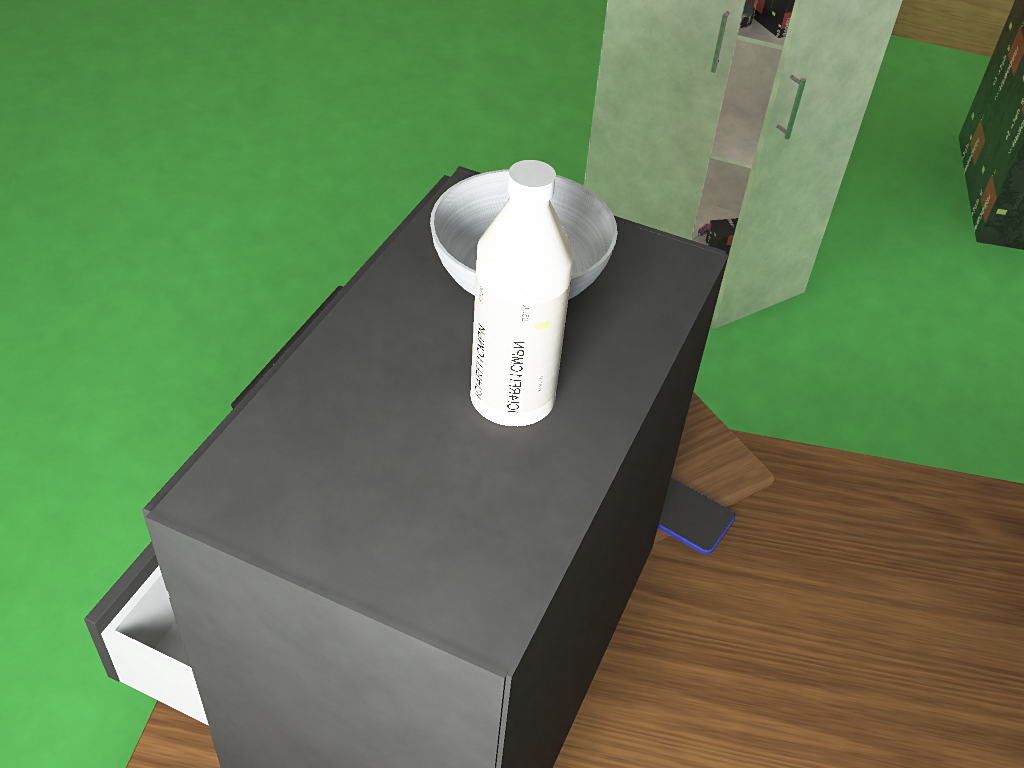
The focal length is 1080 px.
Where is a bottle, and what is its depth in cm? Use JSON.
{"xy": [521, 301], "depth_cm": 71.7}
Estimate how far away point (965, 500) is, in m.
1.368
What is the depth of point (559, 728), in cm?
101.9
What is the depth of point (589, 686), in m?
1.152
